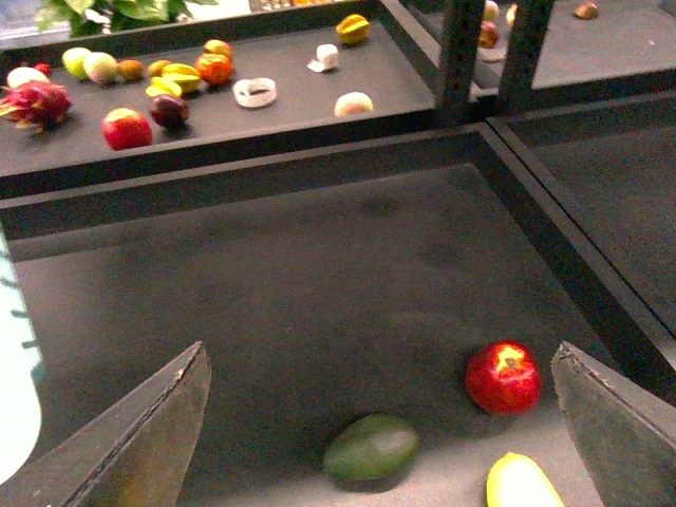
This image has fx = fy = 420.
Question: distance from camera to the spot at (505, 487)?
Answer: 39.0 centimetres.

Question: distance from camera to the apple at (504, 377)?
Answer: 43.6 centimetres.

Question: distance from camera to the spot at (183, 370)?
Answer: 8.5 centimetres.

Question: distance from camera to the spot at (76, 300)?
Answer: 60.9 centimetres.

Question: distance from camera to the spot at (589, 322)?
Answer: 53.5 centimetres.

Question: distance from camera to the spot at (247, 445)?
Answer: 45.6 centimetres.

